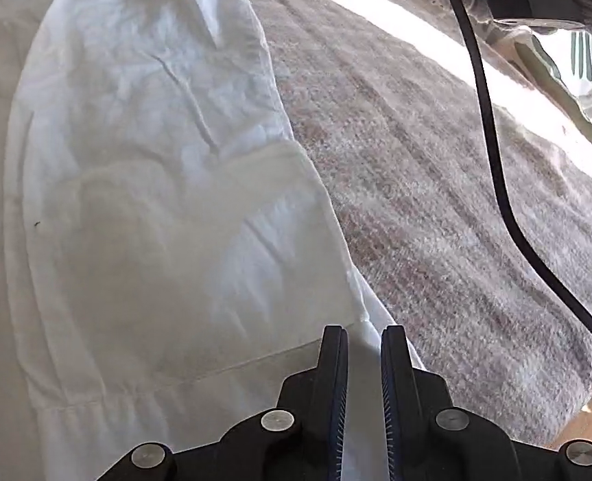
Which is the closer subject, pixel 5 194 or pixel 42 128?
pixel 5 194

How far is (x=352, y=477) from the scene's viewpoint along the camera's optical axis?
0.402 ft

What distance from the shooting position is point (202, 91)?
0.22m

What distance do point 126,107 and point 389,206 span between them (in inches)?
5.81

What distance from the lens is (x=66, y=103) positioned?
0.627 ft

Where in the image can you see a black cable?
(496, 158)

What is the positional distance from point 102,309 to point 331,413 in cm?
9.2

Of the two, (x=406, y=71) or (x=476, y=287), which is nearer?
(x=476, y=287)

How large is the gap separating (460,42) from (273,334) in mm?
517

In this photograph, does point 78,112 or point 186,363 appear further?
point 78,112

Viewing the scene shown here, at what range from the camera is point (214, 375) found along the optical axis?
0.428 feet

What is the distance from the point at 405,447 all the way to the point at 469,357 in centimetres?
11.9

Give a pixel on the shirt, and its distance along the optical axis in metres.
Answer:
(64, 186), 0.162 metres

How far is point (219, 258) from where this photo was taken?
0.15m

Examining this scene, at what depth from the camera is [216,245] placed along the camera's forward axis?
15.9 centimetres

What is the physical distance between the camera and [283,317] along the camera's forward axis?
0.15 meters

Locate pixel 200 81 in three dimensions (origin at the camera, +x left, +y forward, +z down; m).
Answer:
(0.056, 0.222, -0.087)

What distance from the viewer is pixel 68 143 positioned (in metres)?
0.18

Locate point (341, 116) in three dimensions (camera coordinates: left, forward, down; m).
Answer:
(-0.027, 0.259, -0.079)
